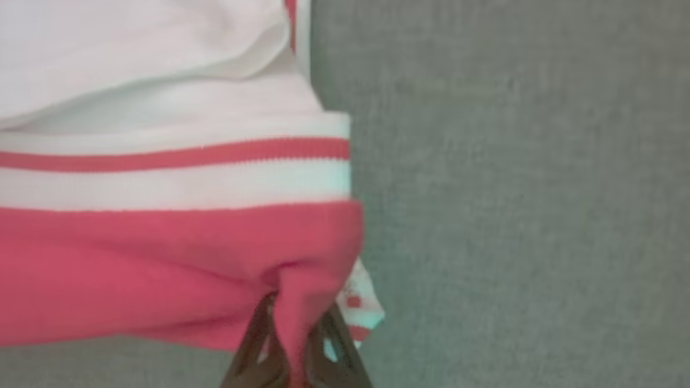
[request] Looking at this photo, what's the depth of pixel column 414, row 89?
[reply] 0.151 m
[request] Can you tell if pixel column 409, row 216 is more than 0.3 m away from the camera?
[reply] no
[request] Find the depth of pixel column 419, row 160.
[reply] 0.152 m
